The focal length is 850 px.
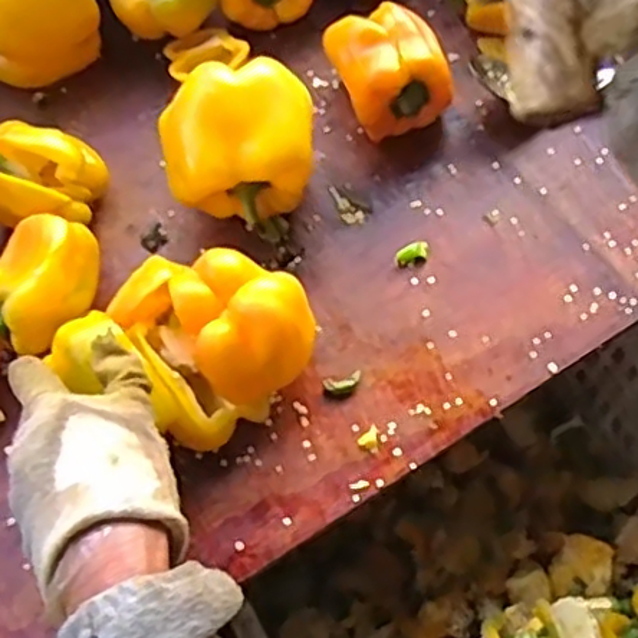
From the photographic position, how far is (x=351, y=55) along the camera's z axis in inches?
22.58

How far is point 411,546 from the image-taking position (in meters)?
0.680

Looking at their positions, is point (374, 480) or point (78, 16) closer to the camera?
point (374, 480)

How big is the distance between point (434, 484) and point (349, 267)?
0.248 meters

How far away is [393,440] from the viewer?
513 mm

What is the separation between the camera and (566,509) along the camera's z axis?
0.716 m

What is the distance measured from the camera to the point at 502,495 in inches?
28.75

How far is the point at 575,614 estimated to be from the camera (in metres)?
0.574

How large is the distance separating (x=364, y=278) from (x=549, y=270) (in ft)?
0.397

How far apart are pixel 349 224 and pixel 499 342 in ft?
0.426

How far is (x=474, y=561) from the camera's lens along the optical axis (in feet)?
2.193

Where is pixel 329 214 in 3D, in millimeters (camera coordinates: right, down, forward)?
(7, -71, 585)

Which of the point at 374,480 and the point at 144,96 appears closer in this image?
the point at 374,480

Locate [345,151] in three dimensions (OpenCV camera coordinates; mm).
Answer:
(19, -119, 611)

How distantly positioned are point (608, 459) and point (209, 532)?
0.410m

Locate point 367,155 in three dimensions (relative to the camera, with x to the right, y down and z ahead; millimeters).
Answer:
(34, -116, 609)

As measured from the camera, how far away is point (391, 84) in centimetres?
56.1

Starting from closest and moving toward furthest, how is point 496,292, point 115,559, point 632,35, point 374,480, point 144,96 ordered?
point 632,35
point 115,559
point 374,480
point 496,292
point 144,96

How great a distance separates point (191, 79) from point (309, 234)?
0.126 meters

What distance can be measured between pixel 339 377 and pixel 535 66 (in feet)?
0.890

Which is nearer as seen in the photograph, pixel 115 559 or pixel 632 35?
pixel 632 35

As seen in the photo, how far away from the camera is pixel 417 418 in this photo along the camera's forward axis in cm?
51.9

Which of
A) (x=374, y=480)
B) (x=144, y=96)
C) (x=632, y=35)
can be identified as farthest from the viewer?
(x=144, y=96)
